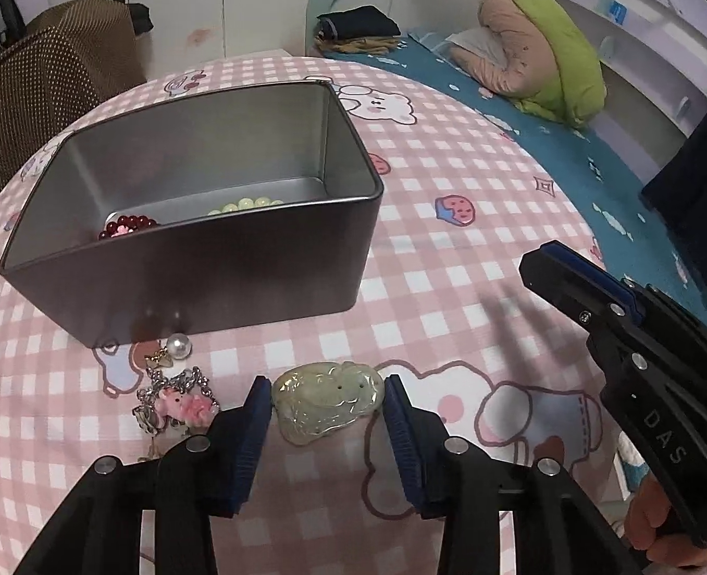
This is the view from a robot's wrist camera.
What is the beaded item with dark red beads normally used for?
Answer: Wearing as jewellery
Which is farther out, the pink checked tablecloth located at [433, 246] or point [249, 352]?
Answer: pink checked tablecloth located at [433, 246]
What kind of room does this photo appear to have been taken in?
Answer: A bedroom
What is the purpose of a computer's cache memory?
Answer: Cache memory stores frequently used data so that the processor can access it quickly.
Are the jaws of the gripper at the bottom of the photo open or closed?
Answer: Partly open
